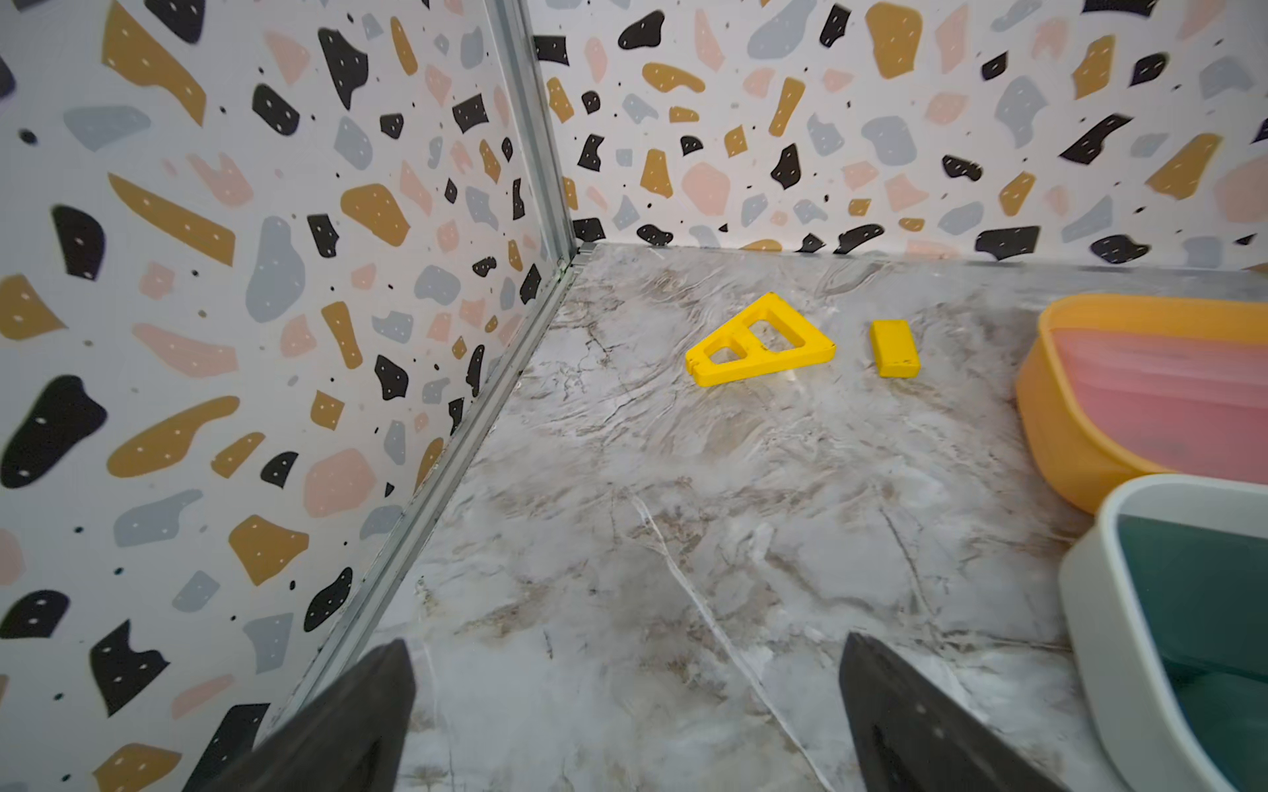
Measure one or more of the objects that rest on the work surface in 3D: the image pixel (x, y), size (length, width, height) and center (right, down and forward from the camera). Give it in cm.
yellow triangular plastic block: [811, 346]; [12.3, 8.7, 1.6]; [10.8, -3.8, 42.3] cm

